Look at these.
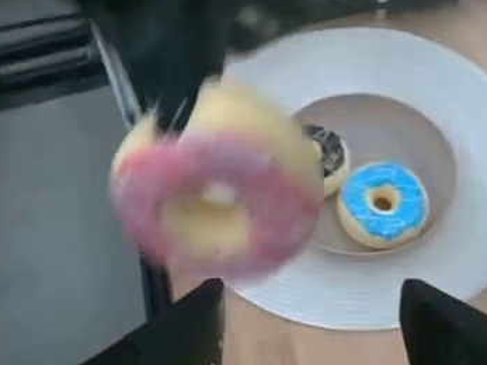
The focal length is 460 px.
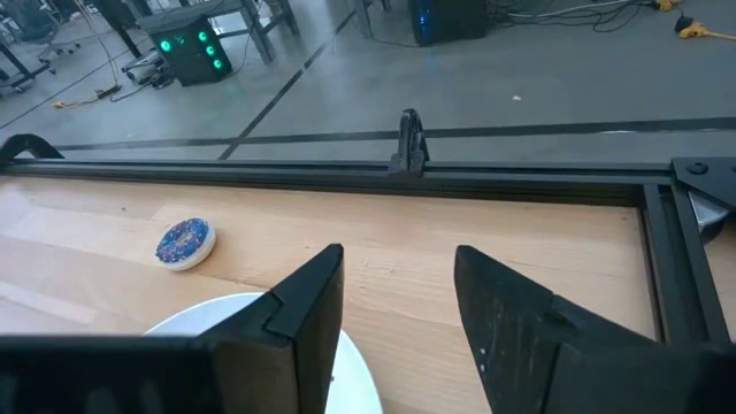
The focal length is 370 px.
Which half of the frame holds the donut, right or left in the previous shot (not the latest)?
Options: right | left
right
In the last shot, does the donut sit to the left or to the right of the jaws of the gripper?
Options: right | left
left
